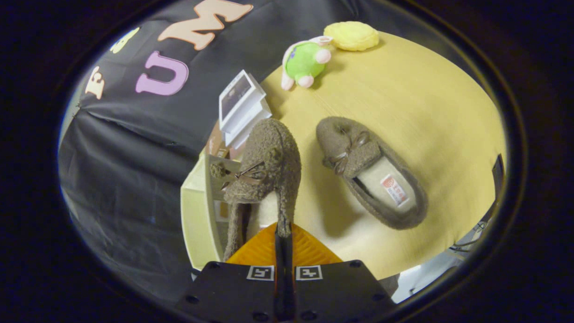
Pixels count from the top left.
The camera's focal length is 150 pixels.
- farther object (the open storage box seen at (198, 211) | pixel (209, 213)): open storage box seen at (198, 211)
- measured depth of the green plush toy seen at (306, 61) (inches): 12.0
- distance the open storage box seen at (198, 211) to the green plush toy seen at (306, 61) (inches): 21.2
